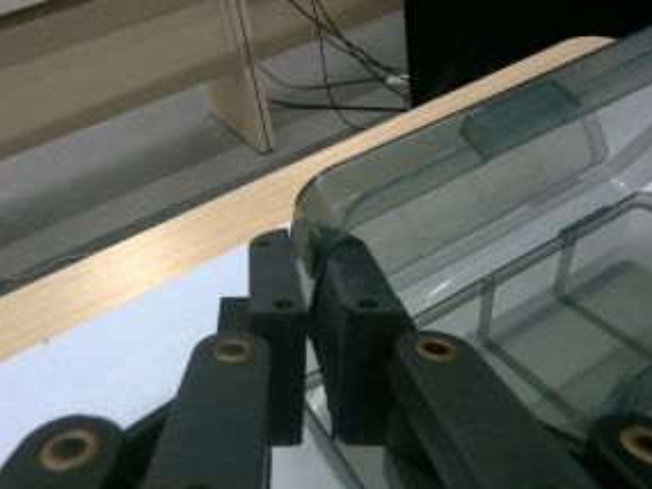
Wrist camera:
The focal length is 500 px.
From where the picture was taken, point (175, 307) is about 29.5 cm away.
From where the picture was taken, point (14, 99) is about 124.8 cm away.
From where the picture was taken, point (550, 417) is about 21.9 cm away.
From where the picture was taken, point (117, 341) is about 27.8 cm away.
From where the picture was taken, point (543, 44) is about 124.6 cm away.
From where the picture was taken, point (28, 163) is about 201.3 cm away.
